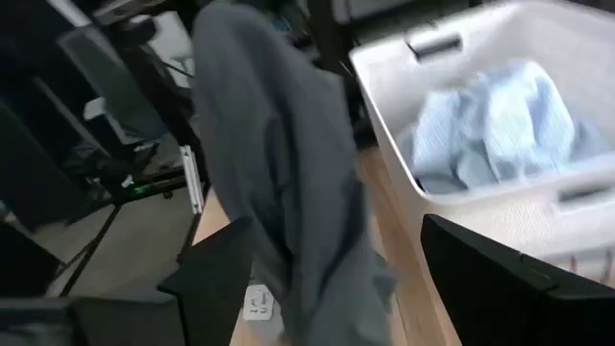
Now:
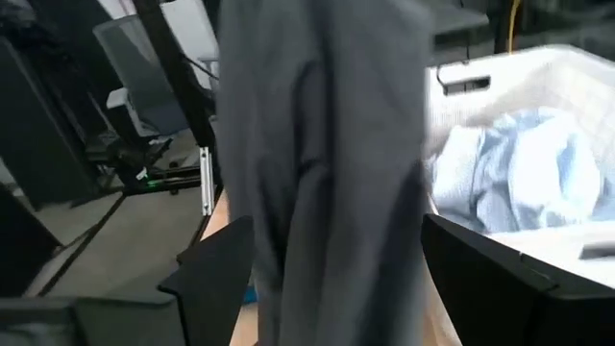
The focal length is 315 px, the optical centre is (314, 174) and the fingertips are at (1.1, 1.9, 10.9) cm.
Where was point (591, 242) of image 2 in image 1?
[567, 186]
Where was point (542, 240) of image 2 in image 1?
[517, 190]
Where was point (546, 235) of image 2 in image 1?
[524, 186]
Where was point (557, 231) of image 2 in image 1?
[534, 181]
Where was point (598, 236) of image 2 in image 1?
[573, 180]
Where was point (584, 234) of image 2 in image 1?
[560, 179]
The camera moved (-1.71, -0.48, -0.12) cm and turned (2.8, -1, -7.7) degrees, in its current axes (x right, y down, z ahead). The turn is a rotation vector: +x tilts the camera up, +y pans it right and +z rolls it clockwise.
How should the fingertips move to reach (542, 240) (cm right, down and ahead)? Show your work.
Match in image 1: (517, 190)
Lens distortion: small
With the camera's turn undone = (517, 190) rotated by (-2.8, 1, 7.7) degrees = (521, 234)
Disparity in x = 521 - 542 = -21 px
Pixels from centre = 521 - 314 = 207 px
Depth = (focal length × move right - pixels from centre × move ahead) / disparity = (315 × (-1.71) - 207 × (-0.12)) / (-21) = (-538.65 - (-24.84)) / (-21) = -513.81 / (-21) = 24.5 cm
Right of the camera ≈ 18.0 cm
Down from the camera ≈ 5.2 cm
Offset = (right, down, depth) - fingertips = (18.0, 5.2, 24.5) - (1.1, 1.9, 10.9) = (16.9, 3.3, 13.6) cm
Between the fingers? no
